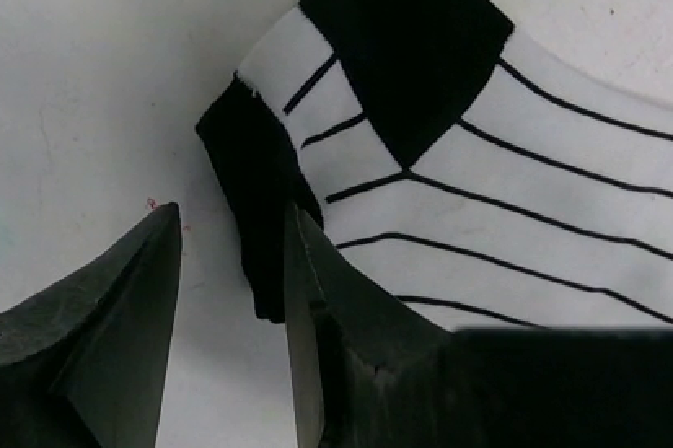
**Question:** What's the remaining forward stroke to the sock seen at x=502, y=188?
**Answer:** 1.0 inches

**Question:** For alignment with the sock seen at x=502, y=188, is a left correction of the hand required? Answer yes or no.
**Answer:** no

